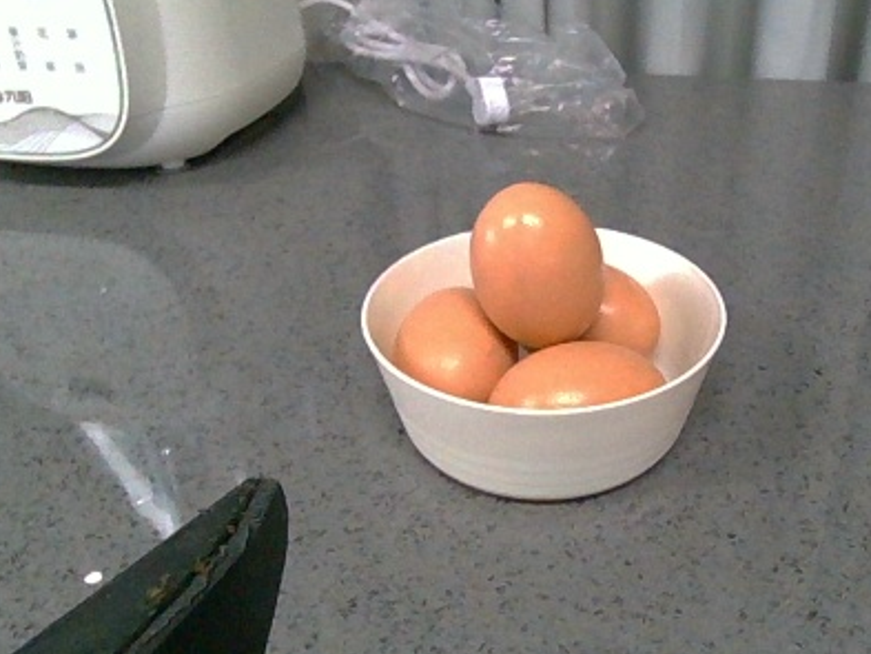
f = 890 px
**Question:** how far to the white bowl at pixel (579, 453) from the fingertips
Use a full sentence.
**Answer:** The white bowl at pixel (579, 453) is located 16.0 centimetres from the end effector's fingertips.

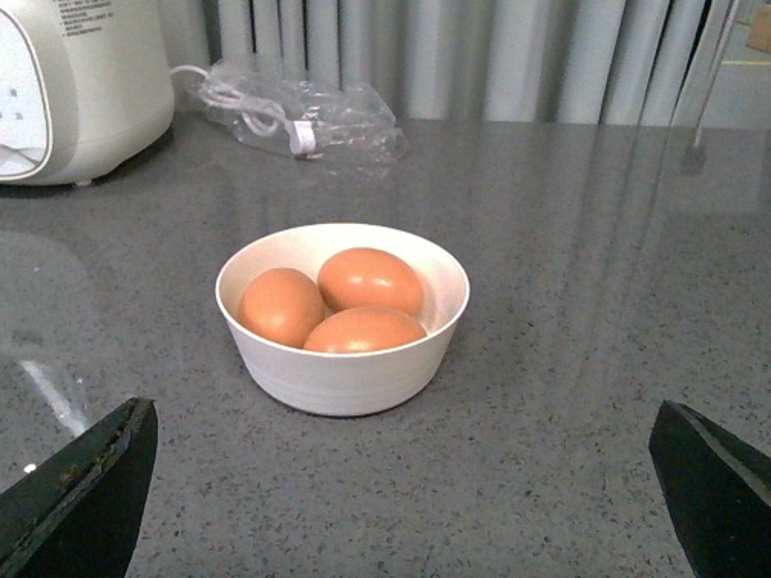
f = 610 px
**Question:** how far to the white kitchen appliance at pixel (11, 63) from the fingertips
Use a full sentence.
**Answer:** The white kitchen appliance at pixel (11, 63) is located 44.1 centimetres from the end effector's fingertips.

